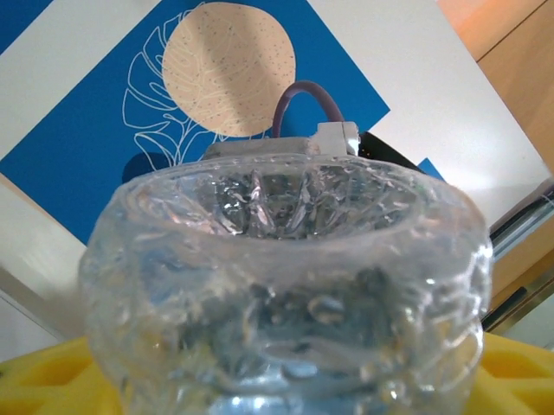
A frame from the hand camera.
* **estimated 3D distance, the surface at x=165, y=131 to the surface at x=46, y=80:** 215 millimeters
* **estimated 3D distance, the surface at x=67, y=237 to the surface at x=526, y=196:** 958 millimeters
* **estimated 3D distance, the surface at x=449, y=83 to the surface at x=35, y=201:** 822 millimeters
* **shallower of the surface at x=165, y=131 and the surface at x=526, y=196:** The surface at x=165, y=131
